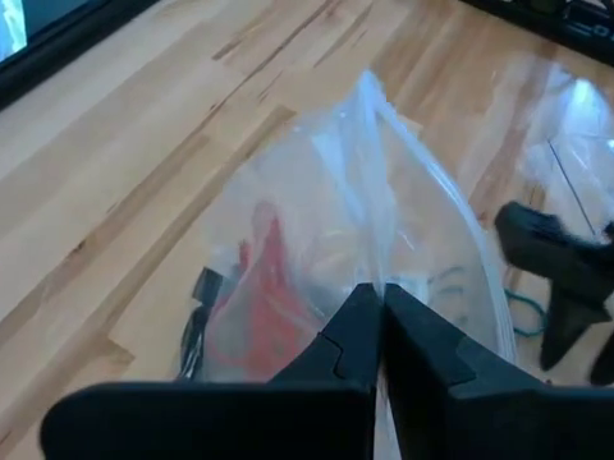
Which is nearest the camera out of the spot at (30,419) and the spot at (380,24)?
Between the spot at (30,419) and the spot at (380,24), the lens is nearest to the spot at (30,419).
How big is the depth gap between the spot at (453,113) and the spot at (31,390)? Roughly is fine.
The spot at (453,113) sits deeper in the scene than the spot at (31,390), by 150 mm.
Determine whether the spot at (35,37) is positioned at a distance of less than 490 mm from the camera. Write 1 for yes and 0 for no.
1
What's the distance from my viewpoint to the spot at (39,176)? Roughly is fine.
The camera sees the spot at (39,176) at a depth of 329 mm.
